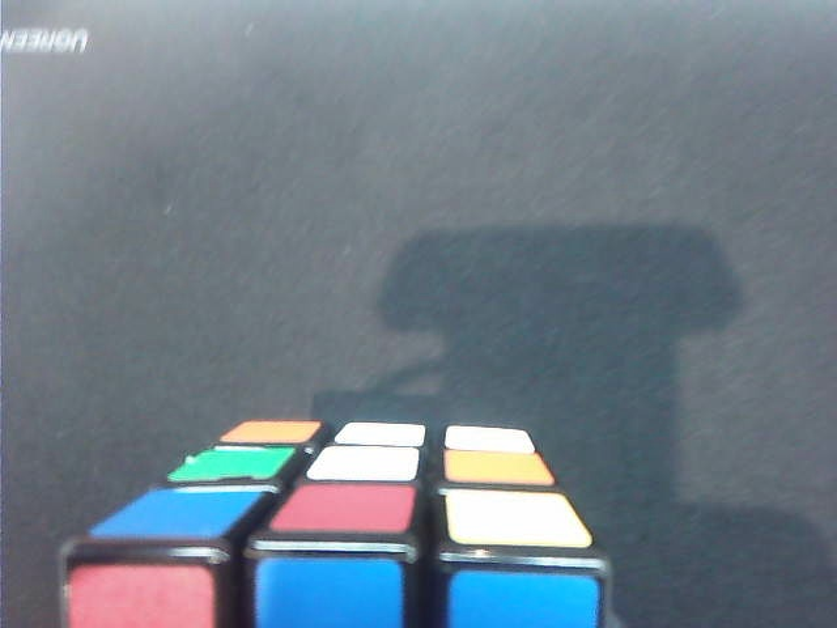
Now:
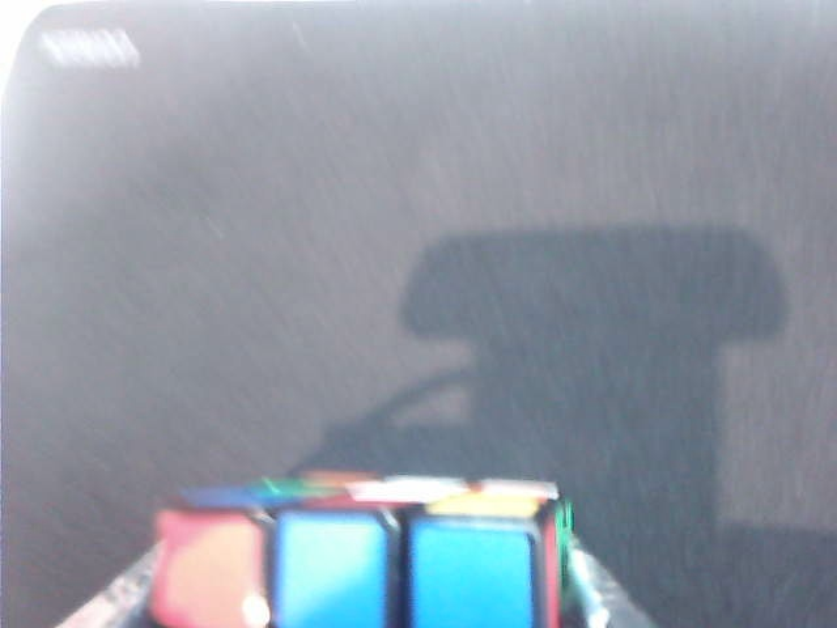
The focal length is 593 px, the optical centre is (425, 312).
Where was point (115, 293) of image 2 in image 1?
[70, 271]
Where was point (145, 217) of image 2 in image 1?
[99, 196]
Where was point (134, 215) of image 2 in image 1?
[87, 194]
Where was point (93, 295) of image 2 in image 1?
[48, 273]
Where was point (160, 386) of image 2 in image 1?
[116, 359]
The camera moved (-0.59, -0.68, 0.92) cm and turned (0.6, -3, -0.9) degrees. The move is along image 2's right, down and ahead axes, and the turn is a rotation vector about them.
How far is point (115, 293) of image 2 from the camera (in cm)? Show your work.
In image 1: (70, 271)
Lens distortion: small
Corrected for the turn = (70, 271) rotated by (-0.6, 3, 0.9) degrees = (112, 273)
Parallax in y = 273 - 293 = -20 px
Pixels from centre = 273 - 312 = -39 px
Depth = (focal length * move down - pixels from centre * move ahead) / parallax = (593 * (-0.68) - (-39) * 0.92) / (-20) = (-403.24 - (-35.88)) / (-20) = -367.36 / (-20) = 18.4 cm
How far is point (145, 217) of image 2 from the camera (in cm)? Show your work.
In image 1: (99, 196)
Lens distortion: small
Corrected for the turn = (99, 196) rotated by (-0.6, 3, 0.9) degrees = (141, 201)
Parallax in y = 201 - 217 = -16 px
Pixels from centre = 201 - 312 = -111 px
Depth = (focal length * move down - pixels from centre * move ahead) / parallax = (593 * (-0.68) - (-111) * 0.92) / (-16) = (-403.24 - (-102.12)) / (-16) = -301.12 / (-16) = 18.8 cm
